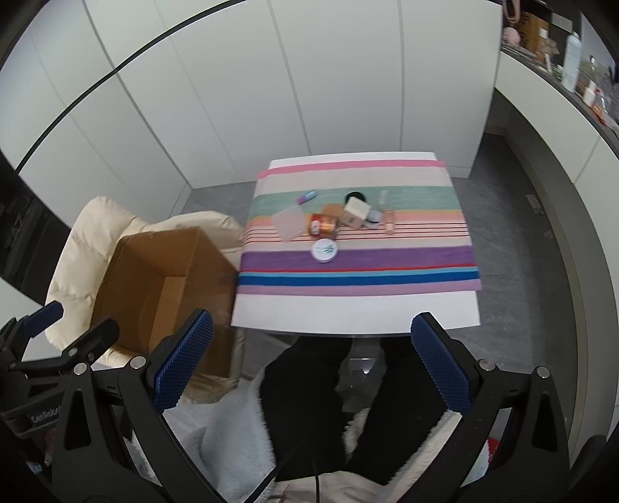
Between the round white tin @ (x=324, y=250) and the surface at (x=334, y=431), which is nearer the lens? surface at (x=334, y=431)
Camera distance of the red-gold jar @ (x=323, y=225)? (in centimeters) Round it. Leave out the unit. 53
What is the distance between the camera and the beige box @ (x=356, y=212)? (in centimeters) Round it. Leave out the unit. 52
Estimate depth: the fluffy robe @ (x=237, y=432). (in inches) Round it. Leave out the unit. 11
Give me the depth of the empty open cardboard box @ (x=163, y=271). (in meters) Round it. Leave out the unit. 0.61
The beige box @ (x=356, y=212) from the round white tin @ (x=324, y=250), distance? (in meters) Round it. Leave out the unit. 0.11
